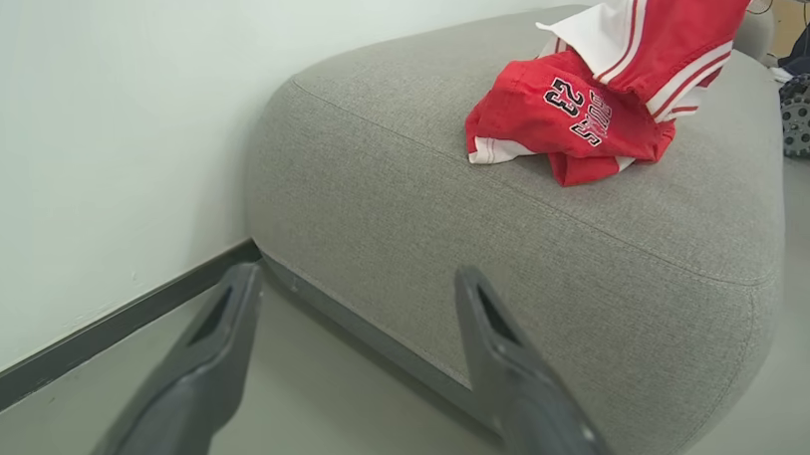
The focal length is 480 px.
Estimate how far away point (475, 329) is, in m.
0.10
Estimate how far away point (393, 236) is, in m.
0.47
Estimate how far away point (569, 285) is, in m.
0.39
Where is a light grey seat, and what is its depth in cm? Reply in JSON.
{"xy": [627, 262], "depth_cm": 37.3}
